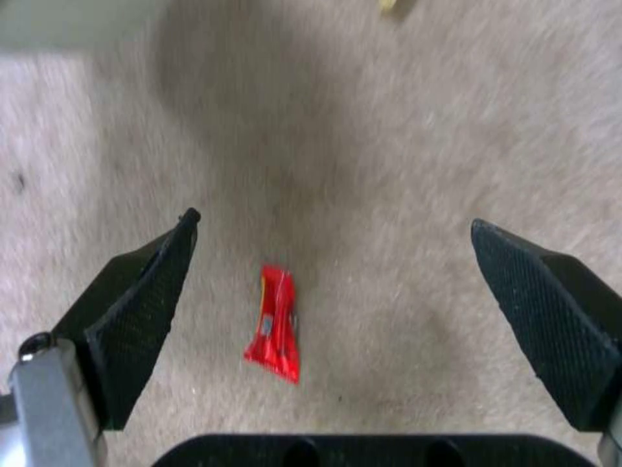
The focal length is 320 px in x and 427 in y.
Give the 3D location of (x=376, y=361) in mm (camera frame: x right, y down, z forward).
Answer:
(62, 90, 296)

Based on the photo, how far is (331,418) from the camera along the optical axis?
29.5 centimetres

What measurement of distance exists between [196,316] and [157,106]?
6.97 inches

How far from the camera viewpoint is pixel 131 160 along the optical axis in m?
0.34

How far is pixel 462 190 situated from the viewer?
0.981 ft

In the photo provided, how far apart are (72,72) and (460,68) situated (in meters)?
0.42

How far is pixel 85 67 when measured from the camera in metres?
0.36

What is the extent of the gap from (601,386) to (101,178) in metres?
0.41

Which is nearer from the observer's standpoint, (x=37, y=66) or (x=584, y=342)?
(x=584, y=342)

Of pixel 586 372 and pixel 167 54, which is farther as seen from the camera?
pixel 167 54

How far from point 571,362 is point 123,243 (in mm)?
366

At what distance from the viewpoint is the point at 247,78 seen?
34.1 centimetres

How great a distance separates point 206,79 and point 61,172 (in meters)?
0.18

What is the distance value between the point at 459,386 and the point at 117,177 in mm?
379

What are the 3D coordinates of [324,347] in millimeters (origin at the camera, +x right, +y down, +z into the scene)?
(14, 81, 302)

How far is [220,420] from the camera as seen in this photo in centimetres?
30.2

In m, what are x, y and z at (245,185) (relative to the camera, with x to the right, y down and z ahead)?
(-0.067, -0.038, 0.328)

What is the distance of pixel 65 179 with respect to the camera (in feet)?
1.14

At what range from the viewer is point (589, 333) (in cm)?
7.1

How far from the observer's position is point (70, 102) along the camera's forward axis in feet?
1.17

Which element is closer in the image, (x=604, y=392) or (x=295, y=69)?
(x=604, y=392)
